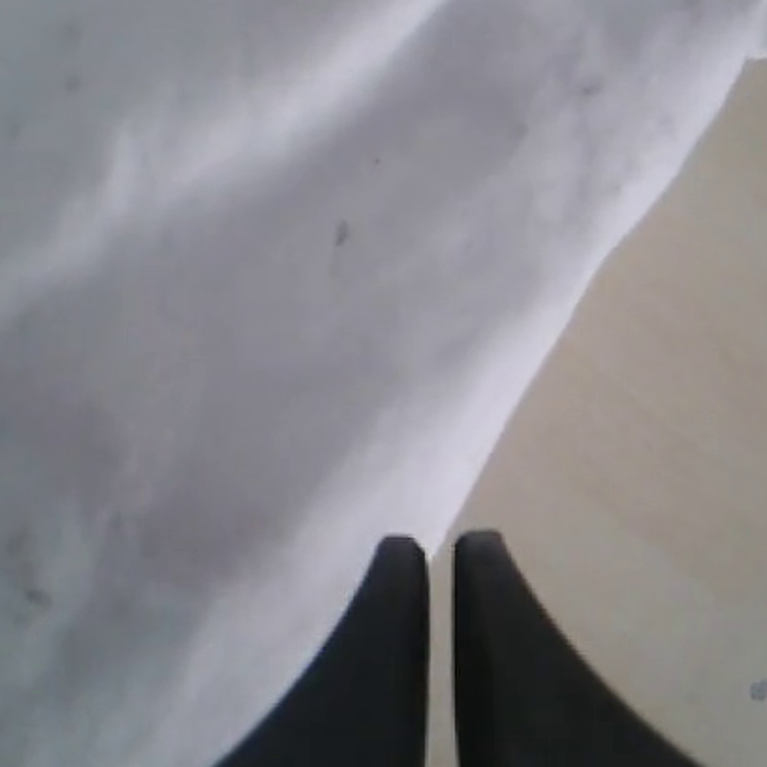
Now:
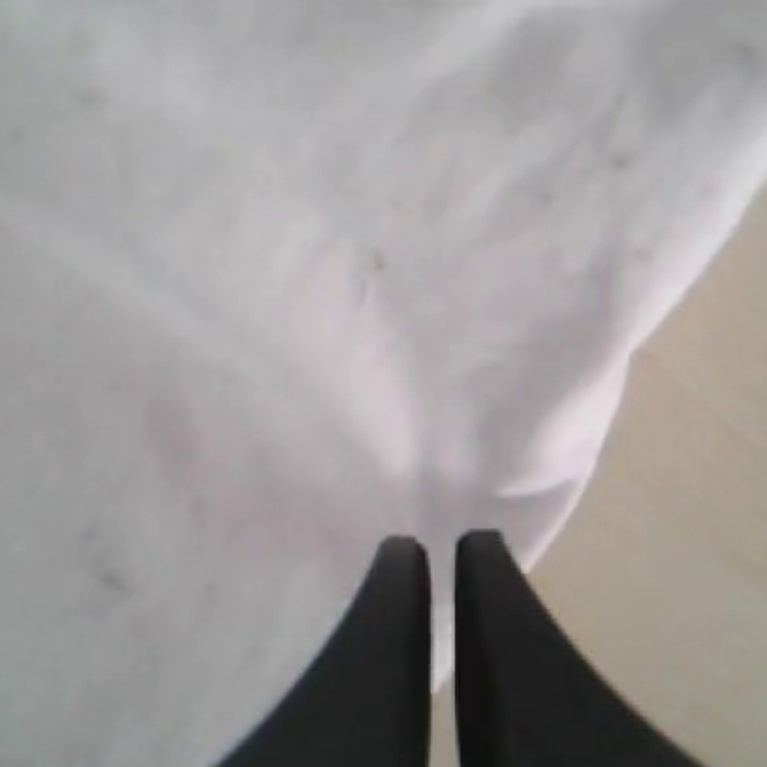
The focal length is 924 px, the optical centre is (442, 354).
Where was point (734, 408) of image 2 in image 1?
[642, 378]
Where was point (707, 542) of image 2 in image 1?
[615, 503]
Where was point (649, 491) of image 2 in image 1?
[562, 454]
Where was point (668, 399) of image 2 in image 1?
[581, 367]
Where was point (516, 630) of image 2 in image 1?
on the gripper
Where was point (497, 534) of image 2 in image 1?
on the gripper
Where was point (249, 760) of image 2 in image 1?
on the gripper
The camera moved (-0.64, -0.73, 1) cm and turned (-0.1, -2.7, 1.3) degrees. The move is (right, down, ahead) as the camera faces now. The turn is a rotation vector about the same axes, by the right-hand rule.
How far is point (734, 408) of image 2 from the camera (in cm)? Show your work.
Same point in image 1: (642, 378)
Lens distortion: small
With the camera's turn undone = (642, 378) rotated by (0.1, 2.7, -1.3) degrees = (689, 372)
Parallax in x = 689 − 734 = -45 px
Pixels from centre = 689 − 442 = 247 px
Depth = (focal length × move right − pixels from centre × move ahead) / parallax = (924 × (-0.64) − 247 × 1) / (-45) = (-591.36 − 247) / (-45) = -838.36 / (-45) = 18.6 cm
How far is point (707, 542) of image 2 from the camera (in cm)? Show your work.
Same point in image 1: (615, 503)
Lens distortion: small
With the camera's turn undone = (615, 503) rotated by (0.1, 2.7, -1.3) degrees = (664, 498)
Parallax in y = 498 − 542 = -44 px
Pixels from centre = 498 − 354 = 144 px
Depth = (focal length × move down − pixels from centre × move ahead) / parallax = (924 × (-0.73) − 144 × 1) / (-44) = (-674.52 − 144) / (-44) = -818.52 / (-44) = 18.6 cm
